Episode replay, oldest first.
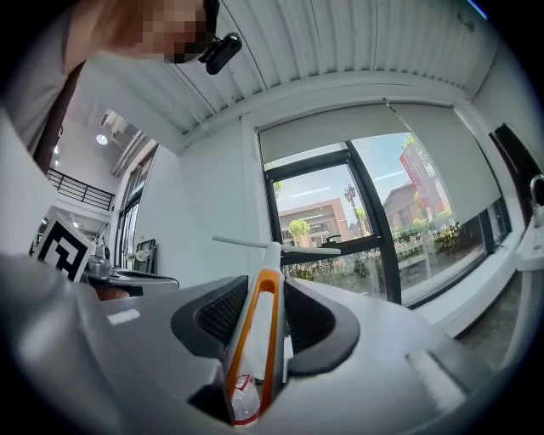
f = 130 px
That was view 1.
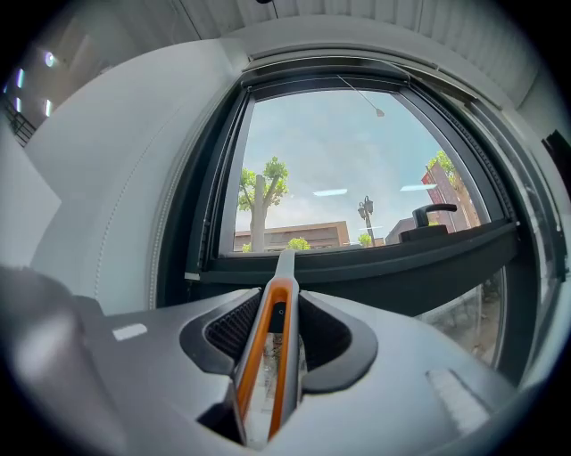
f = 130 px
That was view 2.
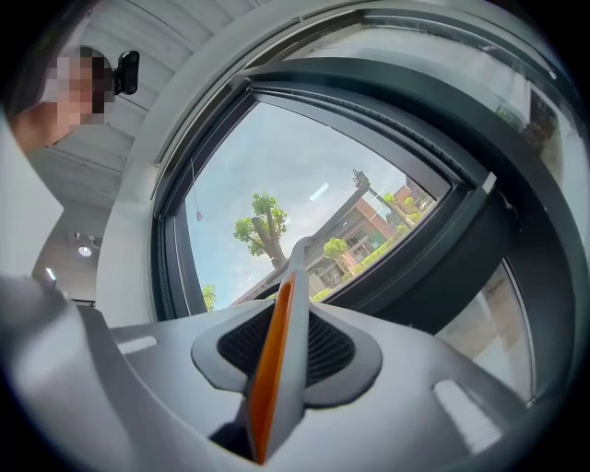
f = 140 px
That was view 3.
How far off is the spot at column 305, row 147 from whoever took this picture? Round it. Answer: ~31 cm
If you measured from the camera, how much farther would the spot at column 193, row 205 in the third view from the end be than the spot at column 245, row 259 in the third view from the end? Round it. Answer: ~35 cm
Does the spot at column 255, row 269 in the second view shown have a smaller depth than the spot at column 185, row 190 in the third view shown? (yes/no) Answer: Yes
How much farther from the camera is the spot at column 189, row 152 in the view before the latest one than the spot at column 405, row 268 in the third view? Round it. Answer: 12 cm
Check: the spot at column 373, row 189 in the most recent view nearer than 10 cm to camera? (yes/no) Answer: No
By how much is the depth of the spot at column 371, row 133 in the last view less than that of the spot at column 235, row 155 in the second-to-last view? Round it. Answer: 13 cm
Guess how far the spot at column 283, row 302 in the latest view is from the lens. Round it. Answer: ~10 cm
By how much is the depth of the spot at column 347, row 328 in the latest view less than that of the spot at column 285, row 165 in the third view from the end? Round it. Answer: 118 cm
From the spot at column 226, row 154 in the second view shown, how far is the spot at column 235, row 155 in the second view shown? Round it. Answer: ~3 cm
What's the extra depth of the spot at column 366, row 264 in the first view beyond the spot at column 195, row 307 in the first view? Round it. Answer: ~82 cm
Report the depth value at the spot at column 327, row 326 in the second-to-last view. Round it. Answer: ~6 cm
